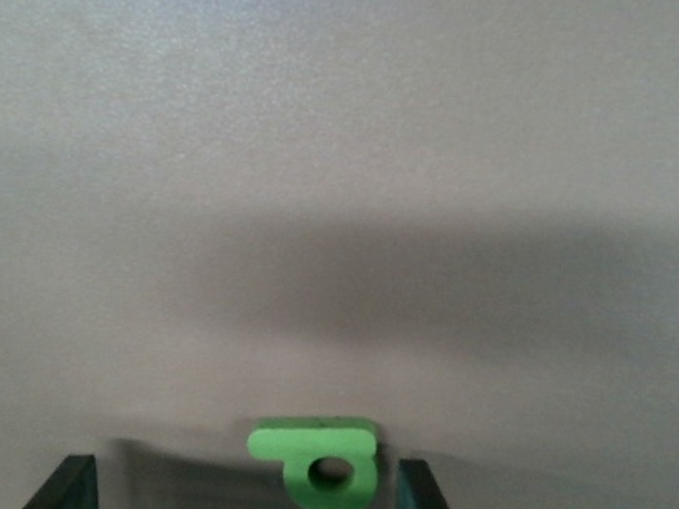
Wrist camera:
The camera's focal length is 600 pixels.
What is the depth value of the surface at 0,477? 15.9cm or so.
Any idea how far the surface at 372,295 is from the surface at 608,204? Just about 5.9cm.
Could you check if the surface at 608,204 is closer to the camera than 7.8cm? True or false? False
depth of the surface at 68,39 Roughly 14.1cm.
How far does the surface at 273,19 lie from the point of view of this shot? The surface at 273,19 sits about 14.0cm away.
